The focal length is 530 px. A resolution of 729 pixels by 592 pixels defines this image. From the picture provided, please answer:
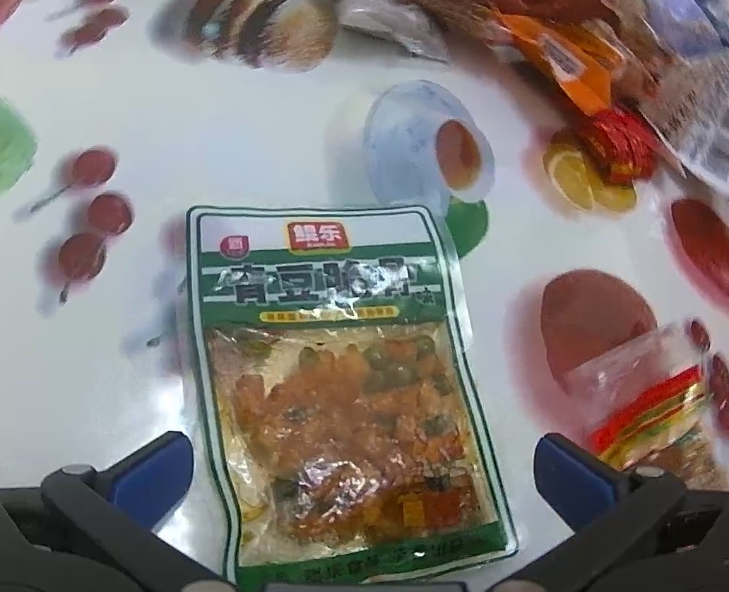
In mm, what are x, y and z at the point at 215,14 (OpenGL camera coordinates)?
(-83, 159, -259)

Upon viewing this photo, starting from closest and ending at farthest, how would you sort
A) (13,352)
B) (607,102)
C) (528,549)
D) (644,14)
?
(13,352), (528,549), (607,102), (644,14)

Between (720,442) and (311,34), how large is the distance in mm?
316

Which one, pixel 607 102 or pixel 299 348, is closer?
pixel 299 348

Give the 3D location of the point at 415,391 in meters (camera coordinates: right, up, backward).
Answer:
(0.017, -0.033, -0.181)

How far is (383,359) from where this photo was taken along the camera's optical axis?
184 mm

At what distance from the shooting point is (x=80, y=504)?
3.02 inches

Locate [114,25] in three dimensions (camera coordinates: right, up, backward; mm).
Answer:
(-133, 146, -233)

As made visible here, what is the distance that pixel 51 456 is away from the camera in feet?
0.45

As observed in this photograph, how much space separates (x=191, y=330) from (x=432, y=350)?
86 mm

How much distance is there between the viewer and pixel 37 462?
0.13m

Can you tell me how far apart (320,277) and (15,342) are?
0.364 ft

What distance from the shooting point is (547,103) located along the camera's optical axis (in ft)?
1.02

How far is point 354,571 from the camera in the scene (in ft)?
0.47

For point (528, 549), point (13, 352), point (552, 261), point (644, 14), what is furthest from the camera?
point (644, 14)

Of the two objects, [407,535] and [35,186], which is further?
[35,186]

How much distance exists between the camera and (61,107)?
197 mm

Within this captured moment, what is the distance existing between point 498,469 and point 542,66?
239 mm

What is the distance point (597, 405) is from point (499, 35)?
210mm

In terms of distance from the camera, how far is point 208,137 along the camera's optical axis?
0.21 m

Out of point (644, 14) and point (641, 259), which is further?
point (644, 14)

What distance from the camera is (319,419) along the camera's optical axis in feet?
0.54

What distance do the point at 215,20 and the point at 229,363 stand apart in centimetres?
20.0
